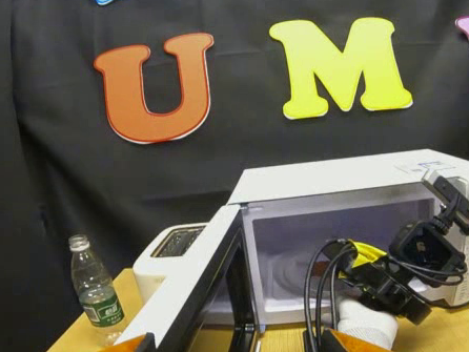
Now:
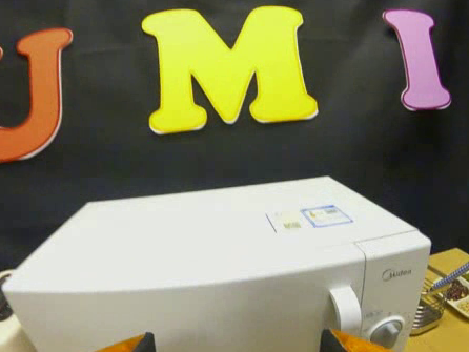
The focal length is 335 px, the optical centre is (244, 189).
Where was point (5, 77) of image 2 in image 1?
[155, 72]
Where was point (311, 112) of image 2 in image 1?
[408, 103]
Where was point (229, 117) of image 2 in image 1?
[345, 106]
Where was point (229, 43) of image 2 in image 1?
[340, 47]
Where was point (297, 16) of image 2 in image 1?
[389, 25]
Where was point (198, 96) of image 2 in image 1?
[320, 89]
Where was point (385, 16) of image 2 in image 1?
[457, 23]
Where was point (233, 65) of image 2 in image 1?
[346, 65]
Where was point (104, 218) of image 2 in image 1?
[269, 176]
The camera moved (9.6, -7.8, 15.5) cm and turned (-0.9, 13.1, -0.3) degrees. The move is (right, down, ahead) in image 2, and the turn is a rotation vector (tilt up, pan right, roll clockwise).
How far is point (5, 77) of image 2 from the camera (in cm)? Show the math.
Match in image 1: (155, 72)
Lens distortion: too large to triangulate
Depth by eye: about 49.7 cm
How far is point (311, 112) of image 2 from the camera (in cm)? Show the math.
Match in image 1: (408, 103)
Lens distortion: too large to triangulate
Depth by eye: about 65.9 cm
